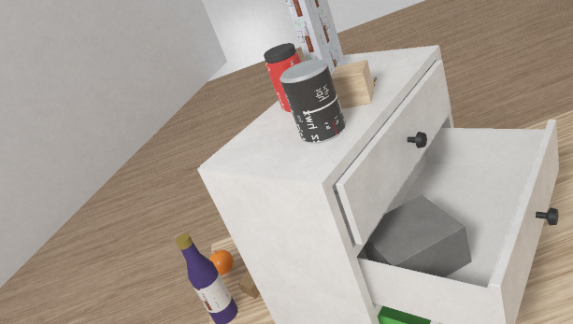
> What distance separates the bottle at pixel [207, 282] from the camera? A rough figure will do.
936 mm.
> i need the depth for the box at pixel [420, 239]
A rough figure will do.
688 mm.
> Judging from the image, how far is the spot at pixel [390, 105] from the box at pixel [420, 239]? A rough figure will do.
218 mm.
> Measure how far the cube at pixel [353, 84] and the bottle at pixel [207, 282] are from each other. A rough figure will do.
518 mm.
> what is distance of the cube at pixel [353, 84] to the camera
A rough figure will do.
716 mm.
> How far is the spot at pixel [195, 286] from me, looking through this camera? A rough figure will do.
940 mm.
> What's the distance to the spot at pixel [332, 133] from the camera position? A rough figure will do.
659 mm.
